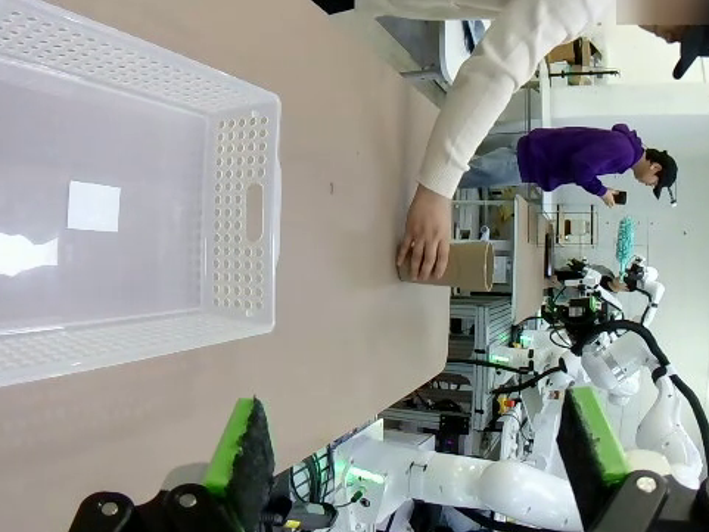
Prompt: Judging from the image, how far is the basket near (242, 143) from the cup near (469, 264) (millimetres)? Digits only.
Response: 531

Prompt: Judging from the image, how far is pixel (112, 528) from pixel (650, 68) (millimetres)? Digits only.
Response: 4750

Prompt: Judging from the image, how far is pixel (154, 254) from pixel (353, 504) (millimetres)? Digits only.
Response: 802

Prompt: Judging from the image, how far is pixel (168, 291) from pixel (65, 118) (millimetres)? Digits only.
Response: 175

